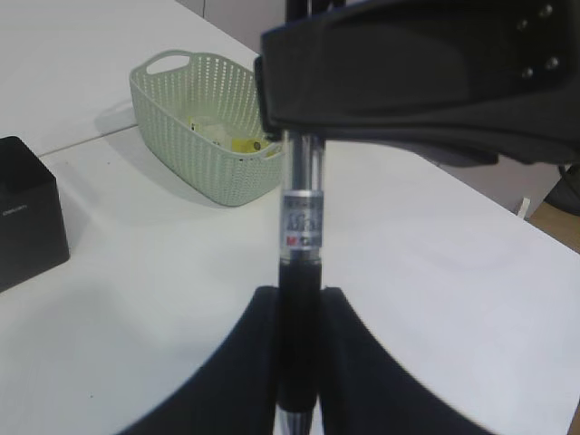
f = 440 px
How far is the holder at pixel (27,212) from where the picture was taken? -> 363 mm
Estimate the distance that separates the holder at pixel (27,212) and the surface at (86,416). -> 165 mm
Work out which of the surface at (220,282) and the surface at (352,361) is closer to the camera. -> The surface at (352,361)
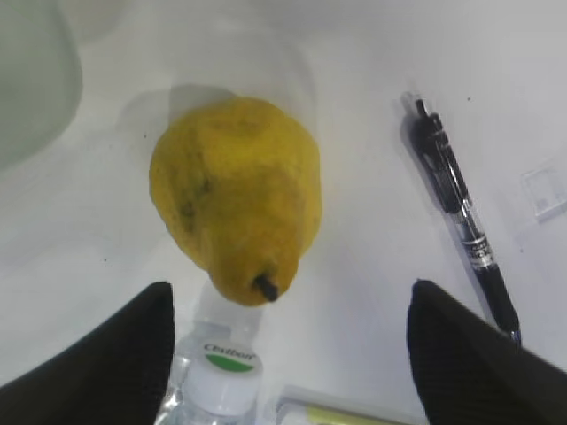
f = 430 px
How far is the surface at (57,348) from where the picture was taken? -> 211 mm
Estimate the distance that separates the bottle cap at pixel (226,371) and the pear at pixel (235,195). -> 88 mm
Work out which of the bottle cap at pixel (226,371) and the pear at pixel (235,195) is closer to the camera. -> The pear
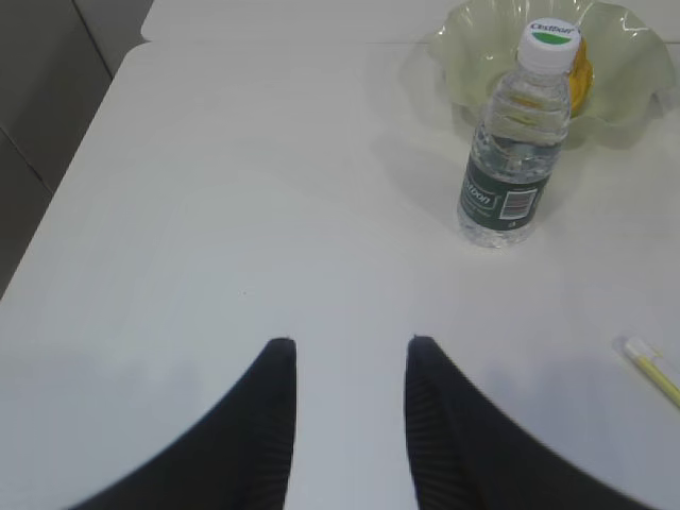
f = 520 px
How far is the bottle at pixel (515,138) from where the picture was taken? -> 333 mm
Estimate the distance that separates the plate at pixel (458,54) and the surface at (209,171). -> 267 mm
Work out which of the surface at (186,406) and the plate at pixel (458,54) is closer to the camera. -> The surface at (186,406)
